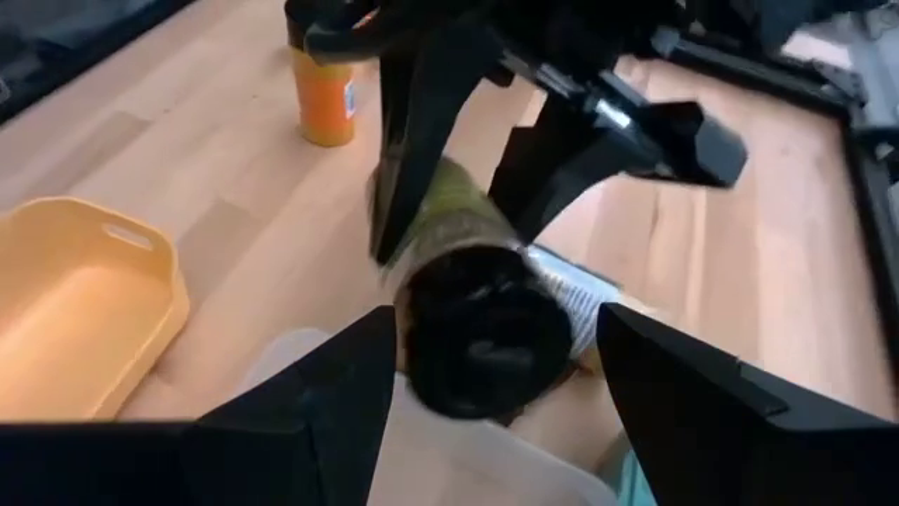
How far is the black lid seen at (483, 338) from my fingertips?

roughly 0.004 m

